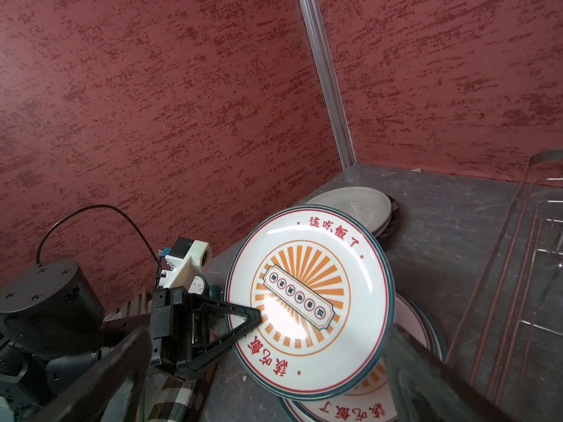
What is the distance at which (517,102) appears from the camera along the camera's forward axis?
42.5cm

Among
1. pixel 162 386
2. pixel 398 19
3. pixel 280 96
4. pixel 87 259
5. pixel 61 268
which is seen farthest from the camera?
pixel 280 96

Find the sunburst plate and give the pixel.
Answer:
(307, 302)

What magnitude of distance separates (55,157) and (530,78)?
87.4cm

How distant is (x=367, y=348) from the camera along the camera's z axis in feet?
0.682

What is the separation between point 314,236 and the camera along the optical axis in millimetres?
281

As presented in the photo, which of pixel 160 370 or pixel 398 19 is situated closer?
pixel 160 370

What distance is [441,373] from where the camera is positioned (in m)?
0.071

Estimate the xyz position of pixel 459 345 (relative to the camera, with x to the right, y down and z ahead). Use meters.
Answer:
(0.196, 0.140, 0.284)

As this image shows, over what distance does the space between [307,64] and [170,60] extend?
0.379 metres

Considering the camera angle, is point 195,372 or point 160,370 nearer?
point 160,370

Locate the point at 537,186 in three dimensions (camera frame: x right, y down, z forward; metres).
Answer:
(0.439, -0.041, 0.444)

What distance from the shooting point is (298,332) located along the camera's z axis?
246mm

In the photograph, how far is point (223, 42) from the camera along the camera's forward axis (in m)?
0.568

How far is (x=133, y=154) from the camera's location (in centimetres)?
53.1

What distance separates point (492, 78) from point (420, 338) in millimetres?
436

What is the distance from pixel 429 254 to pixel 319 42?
1.949 ft

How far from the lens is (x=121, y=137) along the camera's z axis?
0.512 m
